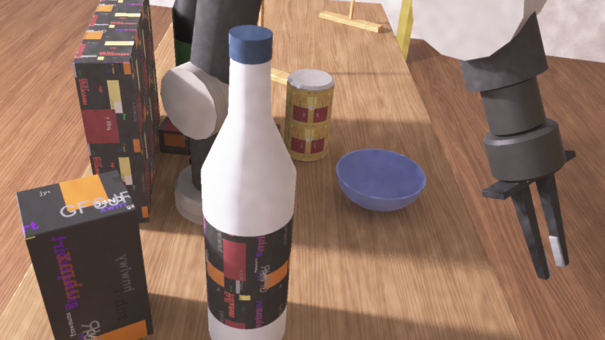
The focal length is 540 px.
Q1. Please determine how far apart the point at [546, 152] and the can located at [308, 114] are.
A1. about 375 mm

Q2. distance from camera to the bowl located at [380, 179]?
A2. about 752 mm

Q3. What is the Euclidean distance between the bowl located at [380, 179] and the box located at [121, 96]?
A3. about 367 mm

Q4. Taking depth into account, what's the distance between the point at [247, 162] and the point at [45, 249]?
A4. about 170 mm

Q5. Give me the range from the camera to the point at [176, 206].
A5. about 674 mm

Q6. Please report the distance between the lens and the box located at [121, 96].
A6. about 556 mm

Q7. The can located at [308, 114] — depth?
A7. about 739 mm

